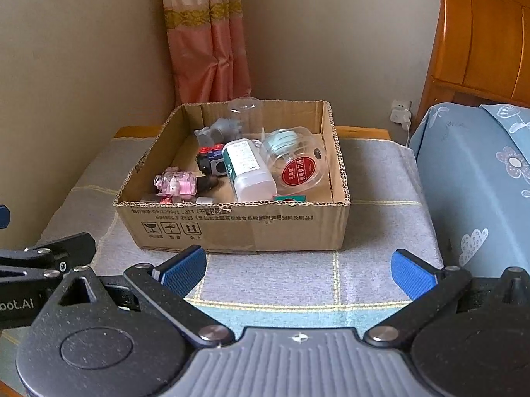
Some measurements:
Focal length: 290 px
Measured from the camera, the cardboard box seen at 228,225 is 28.2 centimeters away.
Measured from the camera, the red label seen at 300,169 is 34.3 centimeters away.
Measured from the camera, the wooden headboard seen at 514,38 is 75.4 centimeters away.
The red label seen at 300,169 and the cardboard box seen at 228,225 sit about 11.1 centimeters from each other.
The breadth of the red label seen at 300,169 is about 4.5 centimeters.
